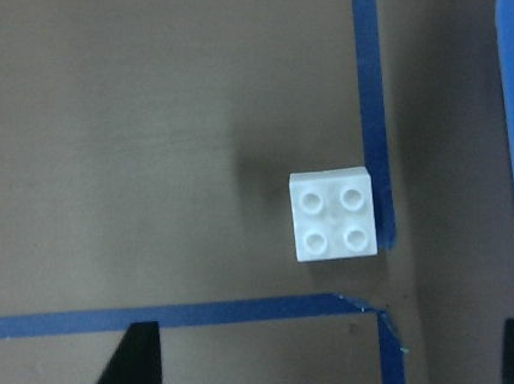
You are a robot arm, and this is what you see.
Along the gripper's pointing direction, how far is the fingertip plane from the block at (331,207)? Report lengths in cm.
approx. 6.1 cm
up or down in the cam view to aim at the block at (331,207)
up
